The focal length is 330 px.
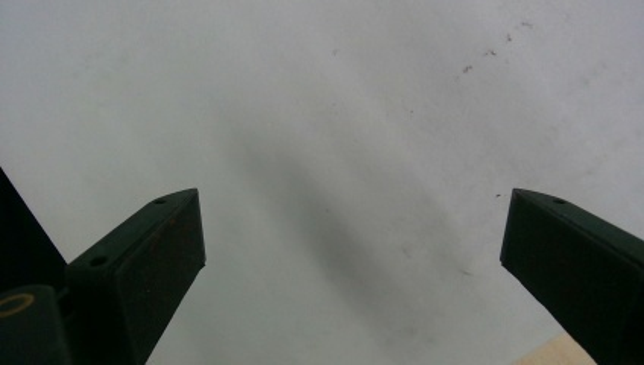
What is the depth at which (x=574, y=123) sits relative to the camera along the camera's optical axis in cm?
14.0

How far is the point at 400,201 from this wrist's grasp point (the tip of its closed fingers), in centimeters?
4.5

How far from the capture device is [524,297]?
14.5 cm

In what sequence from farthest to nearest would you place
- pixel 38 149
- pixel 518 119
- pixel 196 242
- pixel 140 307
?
pixel 38 149
pixel 518 119
pixel 196 242
pixel 140 307

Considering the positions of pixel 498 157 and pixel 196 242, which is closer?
pixel 196 242

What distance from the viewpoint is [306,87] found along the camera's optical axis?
15.1 cm

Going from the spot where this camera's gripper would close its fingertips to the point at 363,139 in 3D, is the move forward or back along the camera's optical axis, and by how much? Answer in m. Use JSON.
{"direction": "forward", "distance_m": 0.037}

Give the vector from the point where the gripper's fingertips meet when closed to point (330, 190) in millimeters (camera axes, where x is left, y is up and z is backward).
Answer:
(5, 3, -39)

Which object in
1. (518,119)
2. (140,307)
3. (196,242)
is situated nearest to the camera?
(140,307)

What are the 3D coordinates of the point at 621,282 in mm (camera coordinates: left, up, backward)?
(-56, -19, -61)

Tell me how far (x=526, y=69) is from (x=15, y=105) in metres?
0.241

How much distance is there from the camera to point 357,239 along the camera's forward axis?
151 mm

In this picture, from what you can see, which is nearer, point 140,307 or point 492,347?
point 140,307

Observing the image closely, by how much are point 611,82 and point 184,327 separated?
0.222 m

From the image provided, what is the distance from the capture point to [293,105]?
15.2 centimetres

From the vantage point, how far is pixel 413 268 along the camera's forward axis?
149mm

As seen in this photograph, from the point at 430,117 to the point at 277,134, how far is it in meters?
0.069

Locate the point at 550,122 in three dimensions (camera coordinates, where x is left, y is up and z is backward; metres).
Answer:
(-0.099, 0.026, -0.141)

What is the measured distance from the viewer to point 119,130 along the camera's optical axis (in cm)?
15.9

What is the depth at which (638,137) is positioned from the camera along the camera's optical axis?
0.453ft

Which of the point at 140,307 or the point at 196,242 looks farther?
the point at 196,242

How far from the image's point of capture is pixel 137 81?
15.7 cm

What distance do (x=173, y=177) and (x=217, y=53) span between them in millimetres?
62

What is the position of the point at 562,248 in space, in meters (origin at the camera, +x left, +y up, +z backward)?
(-0.055, -0.015, -0.074)

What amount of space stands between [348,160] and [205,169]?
68mm

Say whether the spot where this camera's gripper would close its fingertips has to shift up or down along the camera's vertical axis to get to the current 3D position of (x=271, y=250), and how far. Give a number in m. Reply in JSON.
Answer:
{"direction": "down", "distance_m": 0.025}

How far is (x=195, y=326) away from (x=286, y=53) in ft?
0.449
